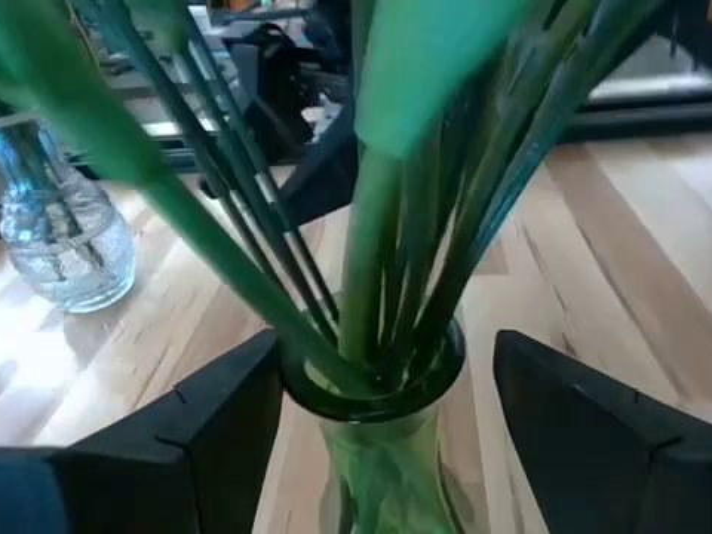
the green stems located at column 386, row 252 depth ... 8.1cm
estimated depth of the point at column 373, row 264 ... 8.1cm
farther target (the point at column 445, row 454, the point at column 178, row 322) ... The point at column 178, row 322
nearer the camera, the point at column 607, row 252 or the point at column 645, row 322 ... The point at column 645, row 322
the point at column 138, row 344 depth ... 29.4cm
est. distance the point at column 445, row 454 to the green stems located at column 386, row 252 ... 15.9cm
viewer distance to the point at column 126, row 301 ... 33.4cm
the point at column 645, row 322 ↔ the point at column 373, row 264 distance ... 23.9cm
